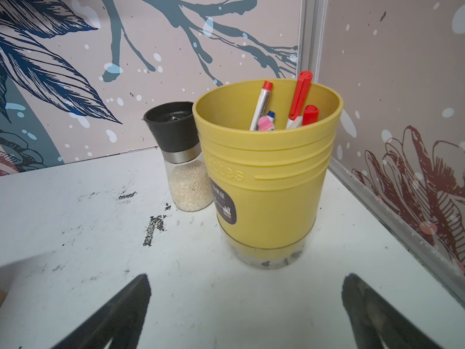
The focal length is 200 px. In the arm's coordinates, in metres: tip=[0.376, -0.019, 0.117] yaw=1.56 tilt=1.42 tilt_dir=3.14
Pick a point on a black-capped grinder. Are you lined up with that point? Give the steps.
Black-capped grinder: pixel (177, 126)
Spot straight below the gripper: below the picture
Offset right in the picture: about -0.071 m
Offset up in the picture: about 0.146 m
Picture right, in the arm's axes = (cos(yaw), sin(yaw)) = (cos(1.56), sin(1.56)) = (0.011, 1.000)
Picture up, in the arm's axes = (-sin(yaw), cos(yaw)) = (-1.000, 0.011)
Move = offset right * picture right + offset up * picture up = -0.071 * (0.011, 1.000) + 0.146 * (-1.000, 0.011) = (-0.147, -0.069) m
Target = tip + move = (0.376, -0.019) + (-0.147, -0.069) = (0.229, -0.088) m
Distance to move = sqrt((-0.147)^2 + (-0.069)^2) = 0.162 m
Lined up (within 0.02 m)? 0.162 >= 0.02, so no
